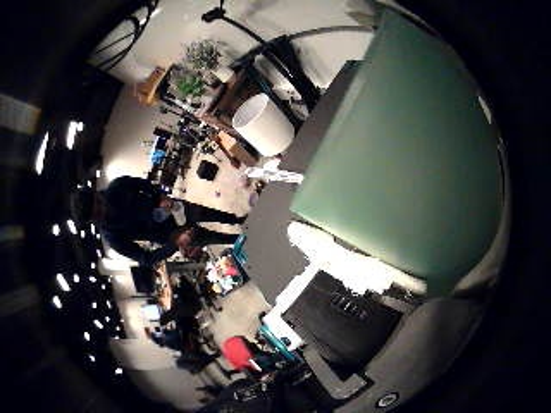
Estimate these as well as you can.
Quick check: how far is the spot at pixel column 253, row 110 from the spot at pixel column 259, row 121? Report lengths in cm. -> 28.2 cm.
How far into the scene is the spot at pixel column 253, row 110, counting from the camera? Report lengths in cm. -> 85.1 cm.
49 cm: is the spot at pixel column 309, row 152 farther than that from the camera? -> No.
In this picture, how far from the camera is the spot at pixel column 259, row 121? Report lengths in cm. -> 68.2 cm.
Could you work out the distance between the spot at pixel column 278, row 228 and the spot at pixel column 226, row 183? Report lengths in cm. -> 192.1 cm.
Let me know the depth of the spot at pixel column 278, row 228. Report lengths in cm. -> 38.1 cm.
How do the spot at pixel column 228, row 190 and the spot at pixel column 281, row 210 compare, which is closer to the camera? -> The spot at pixel column 281, row 210.
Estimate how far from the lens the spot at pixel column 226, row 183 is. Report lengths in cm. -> 207.4 cm.
